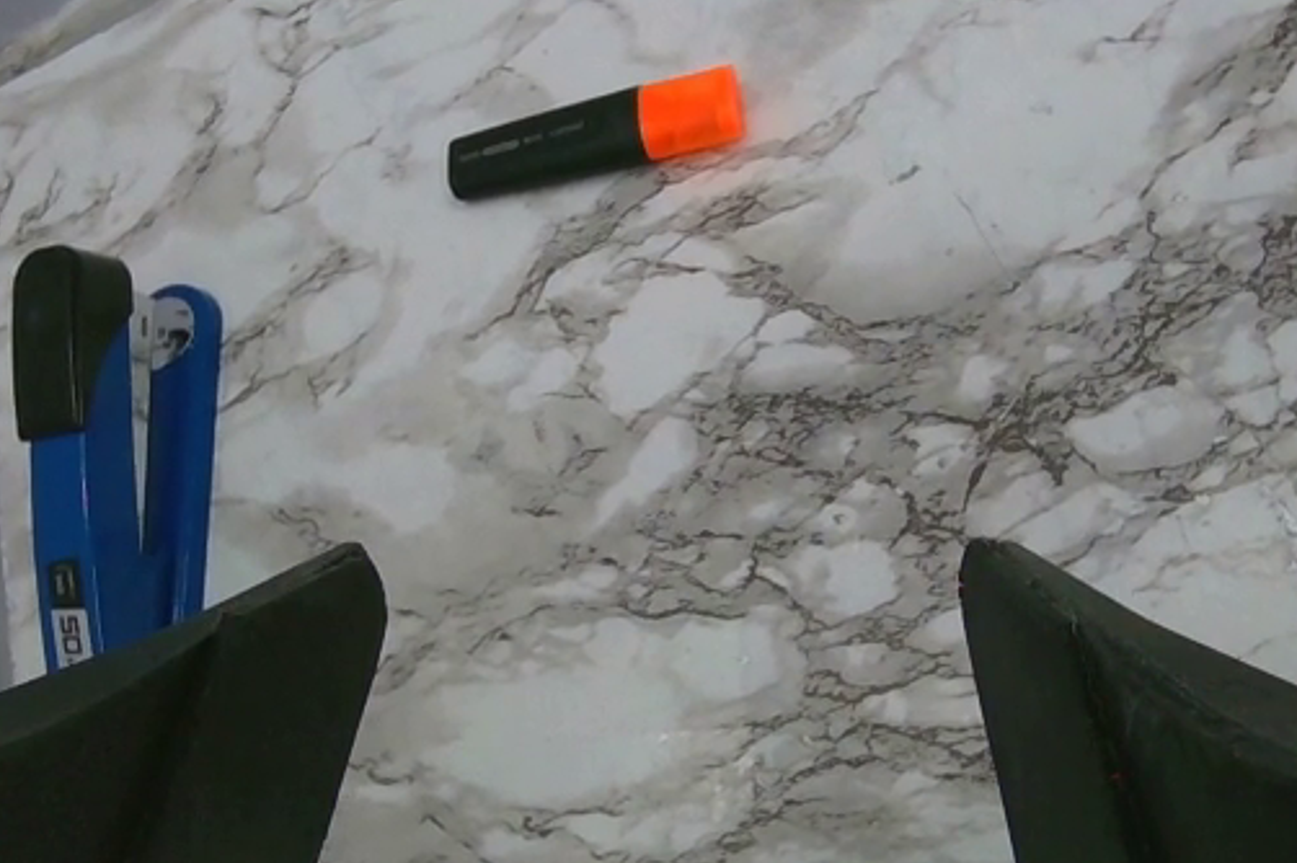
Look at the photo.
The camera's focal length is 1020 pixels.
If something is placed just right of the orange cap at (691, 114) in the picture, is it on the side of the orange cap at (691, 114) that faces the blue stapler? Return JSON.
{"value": "no"}
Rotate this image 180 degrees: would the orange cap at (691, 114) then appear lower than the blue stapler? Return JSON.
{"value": "yes"}
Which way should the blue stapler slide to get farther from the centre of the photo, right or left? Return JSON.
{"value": "left"}
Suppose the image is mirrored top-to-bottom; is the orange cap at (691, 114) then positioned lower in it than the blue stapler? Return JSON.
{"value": "yes"}
